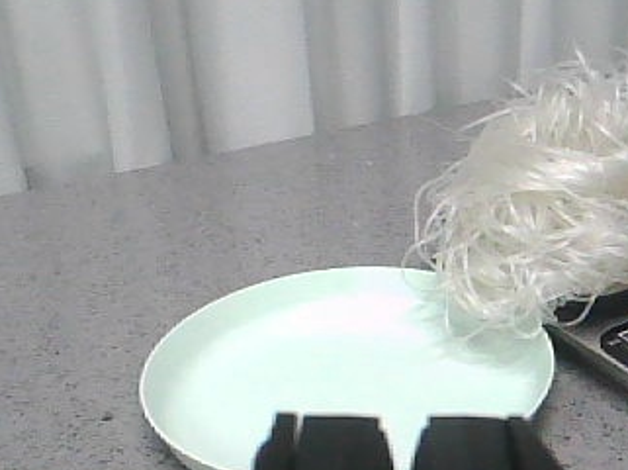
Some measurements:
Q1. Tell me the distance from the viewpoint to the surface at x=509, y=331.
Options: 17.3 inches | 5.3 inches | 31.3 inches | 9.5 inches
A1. 17.3 inches

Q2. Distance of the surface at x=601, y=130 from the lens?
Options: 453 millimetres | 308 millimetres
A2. 453 millimetres

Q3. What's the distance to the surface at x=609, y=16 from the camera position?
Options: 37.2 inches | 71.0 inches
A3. 37.2 inches

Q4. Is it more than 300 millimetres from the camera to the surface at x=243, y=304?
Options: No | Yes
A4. Yes

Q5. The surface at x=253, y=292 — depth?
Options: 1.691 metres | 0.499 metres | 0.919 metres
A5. 0.499 metres

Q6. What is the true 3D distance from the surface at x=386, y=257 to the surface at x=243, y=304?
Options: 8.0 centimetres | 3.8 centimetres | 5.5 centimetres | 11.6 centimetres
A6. 11.6 centimetres

